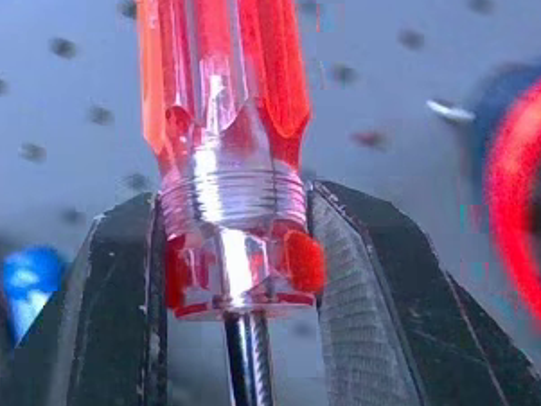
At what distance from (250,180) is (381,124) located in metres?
0.152

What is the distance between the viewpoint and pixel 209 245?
3.70 inches

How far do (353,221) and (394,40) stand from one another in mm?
160

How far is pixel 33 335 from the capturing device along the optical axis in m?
0.068

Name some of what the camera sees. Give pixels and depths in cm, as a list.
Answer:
- red-handled screwdriver (209, 22): 10.2 cm

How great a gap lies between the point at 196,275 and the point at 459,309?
0.113 feet

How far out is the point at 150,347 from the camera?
0.067 meters

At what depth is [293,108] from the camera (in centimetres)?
10.3

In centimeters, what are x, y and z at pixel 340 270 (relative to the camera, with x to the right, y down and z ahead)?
(0.8, 0.8, 9.0)

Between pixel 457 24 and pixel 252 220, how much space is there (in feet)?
0.554

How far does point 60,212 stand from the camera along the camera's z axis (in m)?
0.237

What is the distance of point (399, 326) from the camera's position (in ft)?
0.232

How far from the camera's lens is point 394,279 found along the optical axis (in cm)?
7.6

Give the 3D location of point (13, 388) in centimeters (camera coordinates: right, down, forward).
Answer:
(-2.4, 1.7, 6.4)

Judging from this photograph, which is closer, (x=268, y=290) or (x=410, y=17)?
(x=268, y=290)

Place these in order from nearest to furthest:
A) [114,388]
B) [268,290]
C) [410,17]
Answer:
[114,388] < [268,290] < [410,17]

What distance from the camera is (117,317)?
0.228 feet

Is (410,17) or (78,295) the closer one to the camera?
(78,295)
